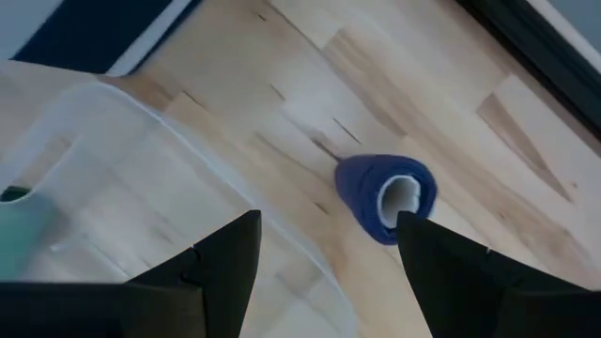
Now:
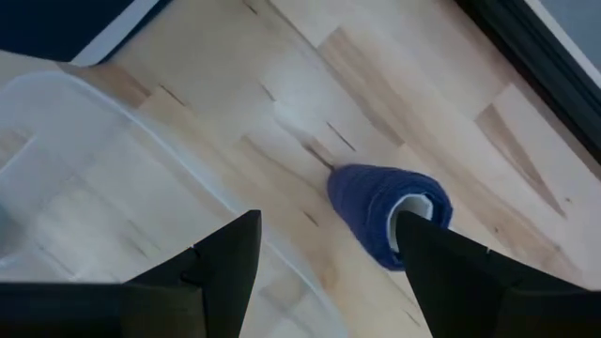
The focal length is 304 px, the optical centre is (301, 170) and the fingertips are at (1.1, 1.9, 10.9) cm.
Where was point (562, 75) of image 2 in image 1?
[560, 62]
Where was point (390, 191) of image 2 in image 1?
[380, 172]
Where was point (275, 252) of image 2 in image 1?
[287, 238]
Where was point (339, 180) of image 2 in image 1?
[345, 171]
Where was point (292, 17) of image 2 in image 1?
[297, 22]
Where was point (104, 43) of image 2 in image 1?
[134, 55]
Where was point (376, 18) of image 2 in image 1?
[376, 18]
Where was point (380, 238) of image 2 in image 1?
[372, 214]
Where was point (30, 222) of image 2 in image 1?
[74, 214]
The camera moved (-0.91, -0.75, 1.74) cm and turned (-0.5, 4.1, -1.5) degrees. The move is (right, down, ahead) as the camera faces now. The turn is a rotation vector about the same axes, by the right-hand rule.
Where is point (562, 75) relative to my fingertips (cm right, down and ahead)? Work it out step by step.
Same point in image 1: (560, 62)
Lens distortion: small
Without the rotation = (560, 62) rotated by (0.5, -4.1, 1.5) degrees = (528, 71)
Shift in x = 528 - 562 = -34 px
Pixels from centre = 528 - 301 = 227 px
Depth = (focal length * move right - pixels from centre * move ahead) / shift = (304 * (-0.91) - 227 * 1.74) / (-34) = (-276.64 - 394.98) / (-34) = -671.62 / (-34) = 19.8 cm
Right of the camera ~ 17.2 cm
Down from the camera ~ -6.3 cm
From the fingertips = (right, down, depth) - fingertips = (17.2, -6.3, 19.8) - (1.1, 1.9, 10.9) = (16.1, -8.2, 8.9) cm
Would closing now pinch that exact spot? no
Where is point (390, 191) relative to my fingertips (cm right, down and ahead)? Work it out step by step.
Same point in image 1: (380, 172)
Lens distortion: small
Without the rotation = (380, 172) rotated by (0.5, -4.1, 1.5) degrees = (357, 171)
Shift in x = 357 - 390 = -33 px
Pixels from centre = 357 - 301 = 56 px
Depth = (focal length * move right - pixels from centre * move ahead) / shift = (304 * (-0.91) - 56 * 1.74) / (-33) = (-276.64 - 97.44) / (-33) = -374.08 / (-33) = 11.3 cm
Right of the camera = (x - centre x) * depth / focal length = (390 - 301) * 11.3 / 304 = 3.3 cm
Down from the camera = (y - centre y) * depth / focal length = (191 - 170) * 11.3 / 304 = 0.8 cm
From the fingertips = (right, down, depth) - fingertips = (3.3, 0.8, 11.3) - (1.1, 1.9, 10.9) = (2.2, -1.1, 0.4) cm
Would closing now pinch that exact spot? maybe
